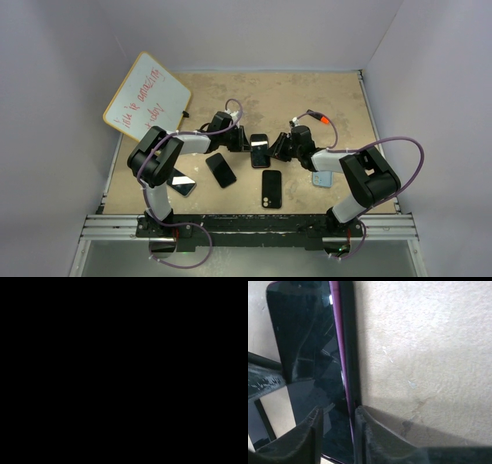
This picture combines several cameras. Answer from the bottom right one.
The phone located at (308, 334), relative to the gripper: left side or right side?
left
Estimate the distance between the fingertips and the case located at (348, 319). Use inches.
2.5
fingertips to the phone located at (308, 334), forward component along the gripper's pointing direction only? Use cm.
3.9
